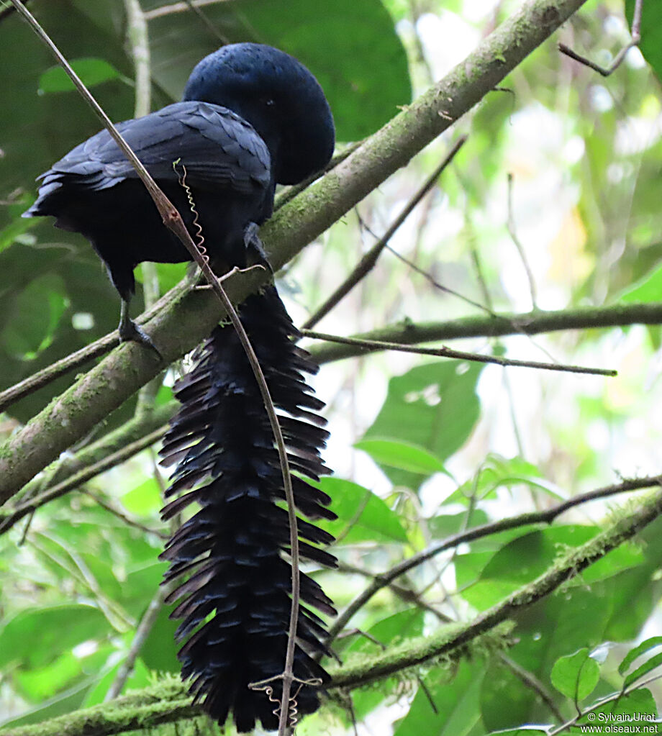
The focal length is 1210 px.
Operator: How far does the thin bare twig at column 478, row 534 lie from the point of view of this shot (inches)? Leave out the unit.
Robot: 40.0
